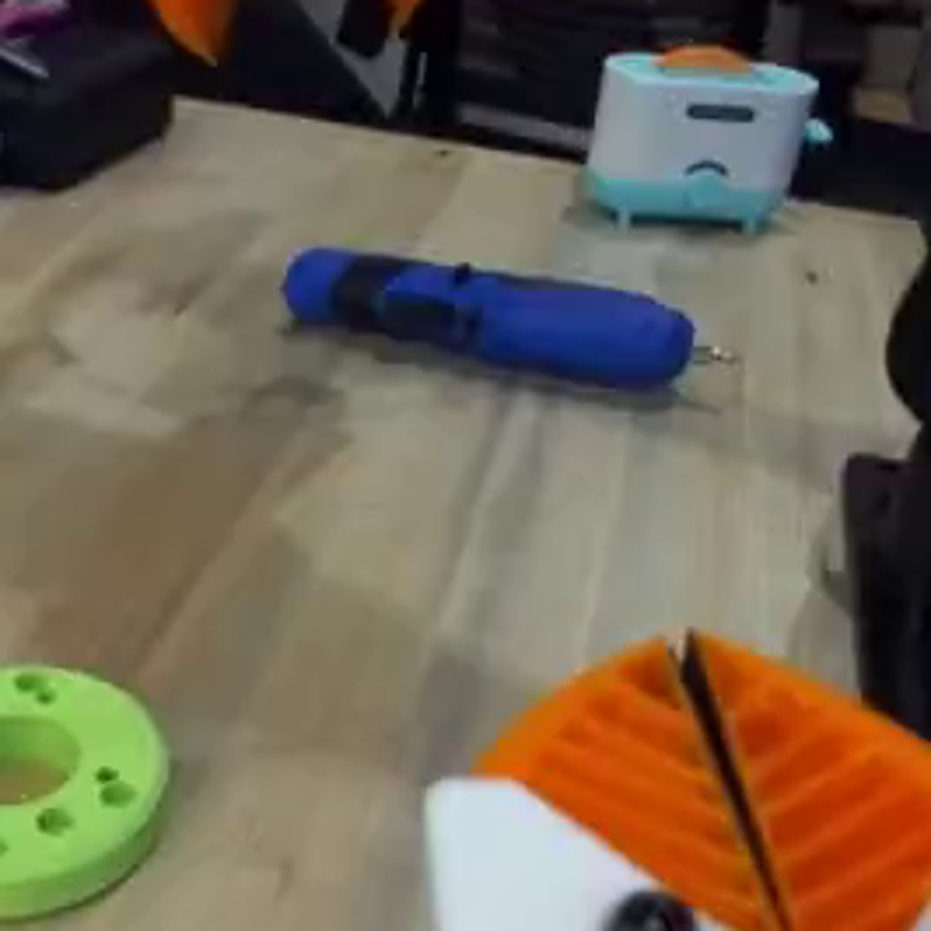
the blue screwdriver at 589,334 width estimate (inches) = 1.7
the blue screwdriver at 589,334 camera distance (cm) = 61.3
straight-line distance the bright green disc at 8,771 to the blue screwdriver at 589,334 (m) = 0.365
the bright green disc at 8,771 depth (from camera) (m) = 0.380
